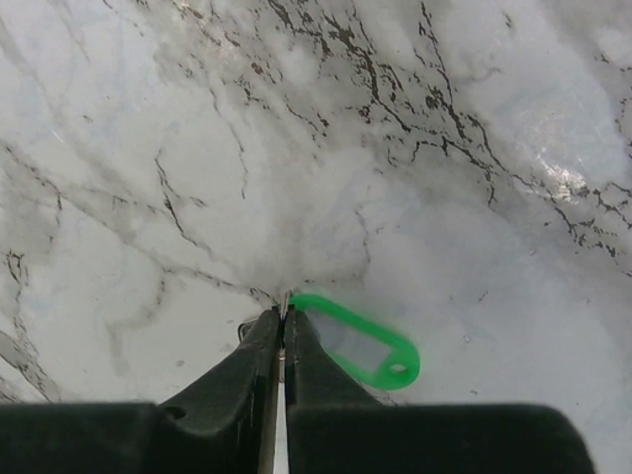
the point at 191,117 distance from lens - 13.3 cm
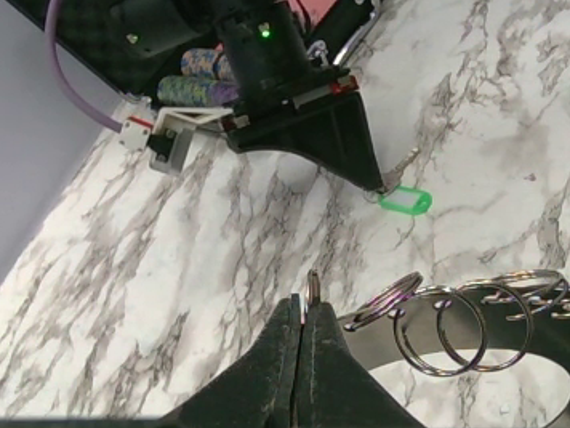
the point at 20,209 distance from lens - 79.7 cm
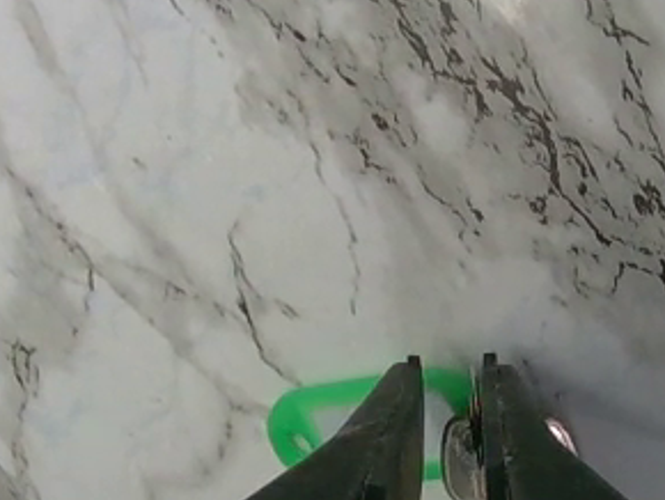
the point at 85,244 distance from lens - 19.4 cm
